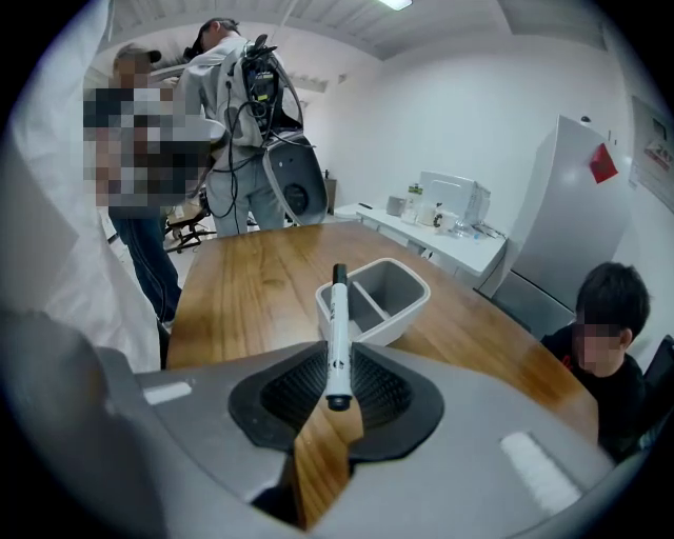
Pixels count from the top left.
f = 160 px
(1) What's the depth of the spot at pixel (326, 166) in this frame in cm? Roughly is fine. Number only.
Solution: 303
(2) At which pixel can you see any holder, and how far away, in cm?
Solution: (400, 315), 16 cm
